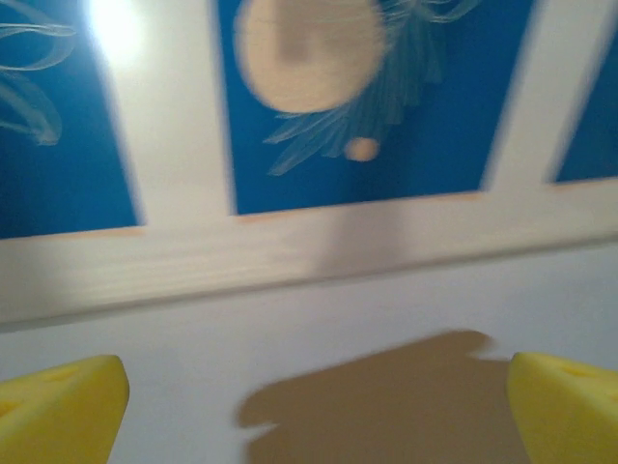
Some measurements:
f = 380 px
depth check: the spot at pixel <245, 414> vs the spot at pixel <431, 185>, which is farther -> spot at pixel <431, 185>
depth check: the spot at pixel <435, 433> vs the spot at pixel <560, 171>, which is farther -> spot at pixel <560, 171>
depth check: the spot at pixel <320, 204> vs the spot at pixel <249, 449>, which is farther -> spot at pixel <320, 204>
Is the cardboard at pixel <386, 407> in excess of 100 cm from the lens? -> no
